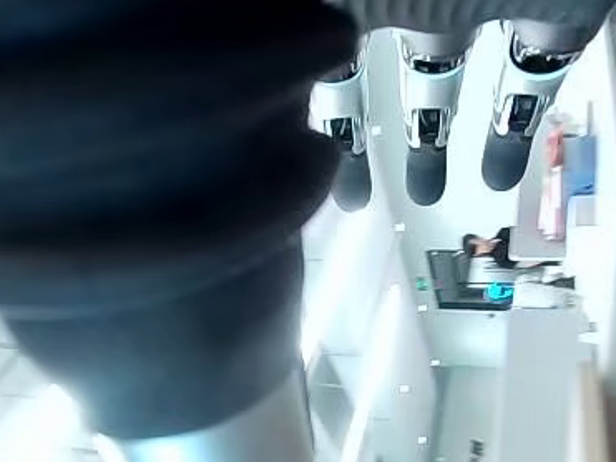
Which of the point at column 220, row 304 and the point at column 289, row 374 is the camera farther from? the point at column 289, row 374
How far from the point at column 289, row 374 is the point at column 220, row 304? around 1.6 in
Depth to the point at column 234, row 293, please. around 2.8 in
